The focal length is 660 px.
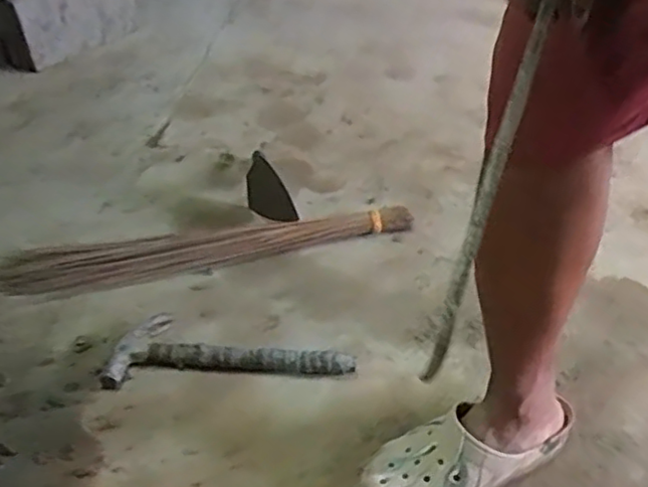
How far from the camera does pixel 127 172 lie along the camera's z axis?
146.7 cm

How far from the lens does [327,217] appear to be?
121.9 cm

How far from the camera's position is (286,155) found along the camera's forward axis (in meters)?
1.46

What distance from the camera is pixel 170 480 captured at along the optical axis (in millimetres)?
790

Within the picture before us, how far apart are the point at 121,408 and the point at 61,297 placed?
0.932 feet

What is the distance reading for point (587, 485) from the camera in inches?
28.79

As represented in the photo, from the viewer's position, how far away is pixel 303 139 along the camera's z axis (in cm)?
155.9

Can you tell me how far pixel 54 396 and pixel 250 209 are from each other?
51.1cm

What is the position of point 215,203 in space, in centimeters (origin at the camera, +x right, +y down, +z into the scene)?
(-21.3, -7.8, 131.8)

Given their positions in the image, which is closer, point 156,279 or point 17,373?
point 17,373

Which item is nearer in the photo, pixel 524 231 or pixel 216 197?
pixel 524 231

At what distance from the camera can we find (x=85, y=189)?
1.40 m

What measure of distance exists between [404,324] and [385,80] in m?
1.08

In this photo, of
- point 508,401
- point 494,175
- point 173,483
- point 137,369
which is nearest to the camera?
point 494,175

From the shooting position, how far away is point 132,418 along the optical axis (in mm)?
873

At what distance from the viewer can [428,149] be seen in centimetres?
148.0

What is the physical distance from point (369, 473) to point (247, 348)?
11.43 inches

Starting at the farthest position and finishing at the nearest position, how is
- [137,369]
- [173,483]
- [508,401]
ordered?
[137,369], [173,483], [508,401]

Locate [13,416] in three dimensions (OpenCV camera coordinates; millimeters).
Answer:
(-412, 230, 898)

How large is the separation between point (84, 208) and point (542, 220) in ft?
3.29

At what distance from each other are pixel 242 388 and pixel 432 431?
0.27 metres

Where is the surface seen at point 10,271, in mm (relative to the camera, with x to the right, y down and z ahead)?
(-532, 48, 1154)

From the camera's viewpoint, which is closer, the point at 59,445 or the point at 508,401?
the point at 508,401
